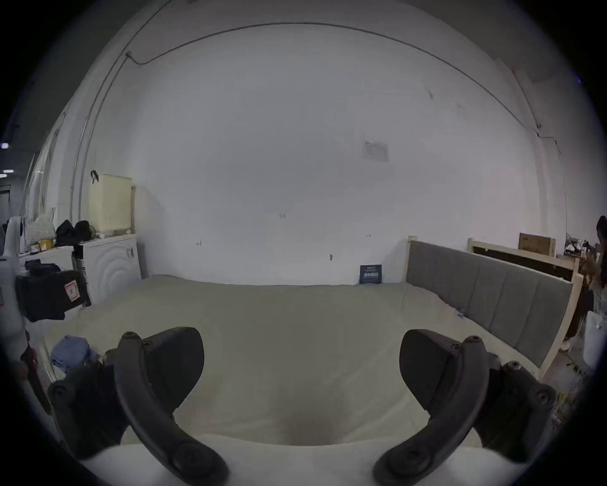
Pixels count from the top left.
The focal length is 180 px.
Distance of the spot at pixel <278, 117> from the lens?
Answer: Roughly 43.1 inches.
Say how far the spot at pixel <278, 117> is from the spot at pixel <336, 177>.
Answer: Roughly 24.3 inches.
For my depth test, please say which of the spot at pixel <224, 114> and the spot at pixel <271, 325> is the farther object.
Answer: The spot at pixel <224, 114>.
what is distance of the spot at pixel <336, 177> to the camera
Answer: Roughly 46.1 inches.
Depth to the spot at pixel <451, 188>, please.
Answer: Roughly 47.4 inches.
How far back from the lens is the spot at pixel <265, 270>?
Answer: Roughly 48.3 inches.
